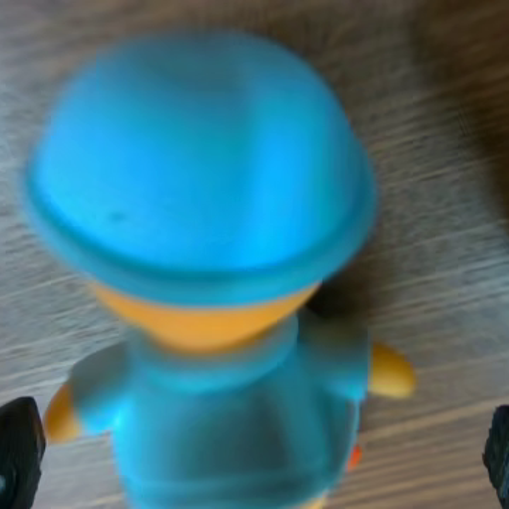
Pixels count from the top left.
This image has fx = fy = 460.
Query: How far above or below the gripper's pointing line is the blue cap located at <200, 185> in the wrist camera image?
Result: Up: 2.2 inches
